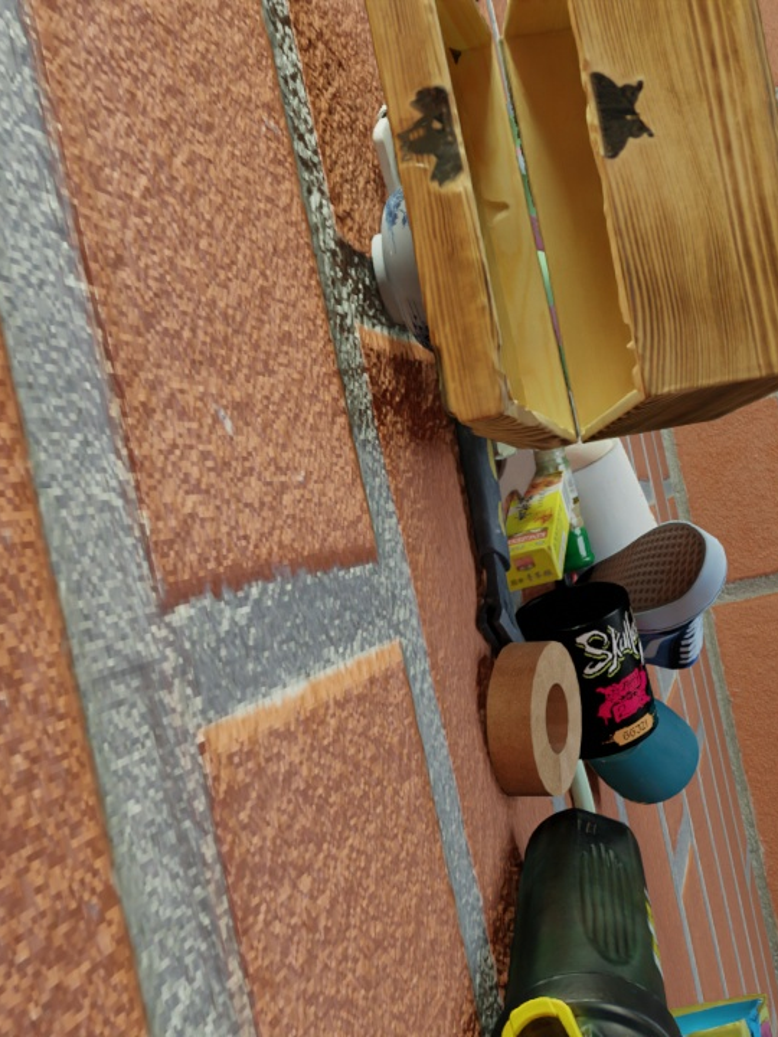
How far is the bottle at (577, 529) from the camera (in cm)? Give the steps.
Endpoints: (545, 451), (581, 573)
Real size: about 10.3 cm
Size in pixels = sqrt((581 - 545)^2 + (573 - 451)^2) = 127 px
Focal length: about 1320 px
Distance = focal length * real size / size in pixels = 1320 * 10.3 / 127 = 107.1 cm
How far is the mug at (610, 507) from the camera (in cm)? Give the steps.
Endpoints: (589, 442), (622, 549)
Real size: about 9.6 cm
Size in pixels = sqrt((622 - 589)^2 + (549 - 442)^2) = 112 px
Distance = focal length * real size / size in pixels = 1320 * 9.6 / 112 = 113.1 cm
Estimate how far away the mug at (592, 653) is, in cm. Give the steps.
Endpoints: (559, 585), (635, 745)
Real size: about 12.2 cm
Size in pixels = sqrt((635 - 559)^2 + (745 - 585)^2) = 177 px
Distance = focal length * real size / size in pixels = 1320 * 12.2 / 177 = 91.0 cm
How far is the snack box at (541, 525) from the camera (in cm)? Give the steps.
Endpoints: (534, 478), (542, 586)
Real size: about 8.0 cm
Size in pixels = sqrt((542 - 534)^2 + (586 - 478)^2) = 108 px
Distance = focal length * real size / size in pixels = 1320 * 8.0 / 108 = 97.8 cm
